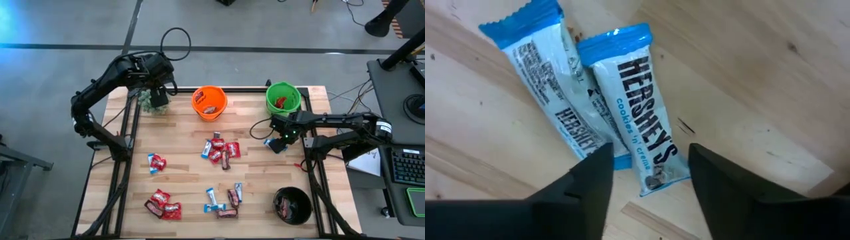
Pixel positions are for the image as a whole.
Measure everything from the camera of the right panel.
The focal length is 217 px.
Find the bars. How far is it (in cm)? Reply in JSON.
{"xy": [618, 113], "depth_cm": 9.6}
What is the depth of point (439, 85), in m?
0.117
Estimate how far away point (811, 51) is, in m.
0.097
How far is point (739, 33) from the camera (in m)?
0.097
